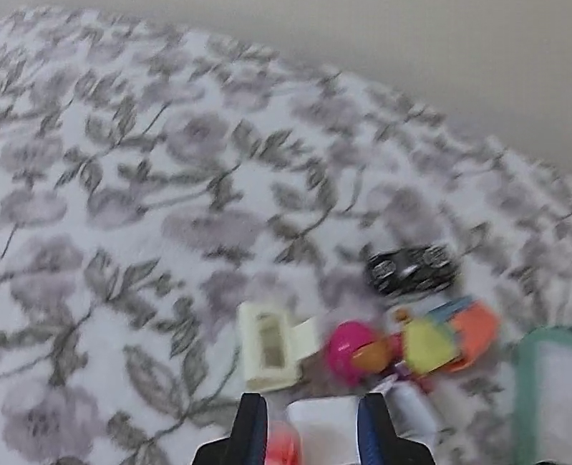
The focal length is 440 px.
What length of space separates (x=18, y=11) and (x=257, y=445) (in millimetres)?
810

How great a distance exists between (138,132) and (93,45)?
0.709 feet

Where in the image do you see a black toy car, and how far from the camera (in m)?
[410, 268], 0.314 m

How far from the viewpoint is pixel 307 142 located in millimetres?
419

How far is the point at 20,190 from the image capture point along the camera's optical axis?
347 mm

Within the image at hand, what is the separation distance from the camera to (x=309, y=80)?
1.599 ft

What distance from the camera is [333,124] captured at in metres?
0.44

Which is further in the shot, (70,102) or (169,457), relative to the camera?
(70,102)

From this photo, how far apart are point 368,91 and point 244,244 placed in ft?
0.87

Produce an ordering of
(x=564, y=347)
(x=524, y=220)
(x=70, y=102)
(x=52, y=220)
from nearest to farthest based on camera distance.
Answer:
(x=564, y=347) → (x=52, y=220) → (x=524, y=220) → (x=70, y=102)

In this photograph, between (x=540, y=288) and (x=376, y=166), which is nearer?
(x=540, y=288)

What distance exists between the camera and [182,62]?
491 millimetres

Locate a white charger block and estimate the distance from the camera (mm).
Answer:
(324,433), 230 mm

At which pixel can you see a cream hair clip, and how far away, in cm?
(270,347), 26.2 cm

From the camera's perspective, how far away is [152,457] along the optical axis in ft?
0.76

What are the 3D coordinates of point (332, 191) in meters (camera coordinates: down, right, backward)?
(-0.036, 0.040, -0.381)

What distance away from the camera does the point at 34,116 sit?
41.3 cm

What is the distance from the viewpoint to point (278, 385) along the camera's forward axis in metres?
0.26

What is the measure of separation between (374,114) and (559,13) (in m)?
0.25

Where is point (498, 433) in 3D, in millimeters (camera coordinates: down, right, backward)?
(139, 152, -262)
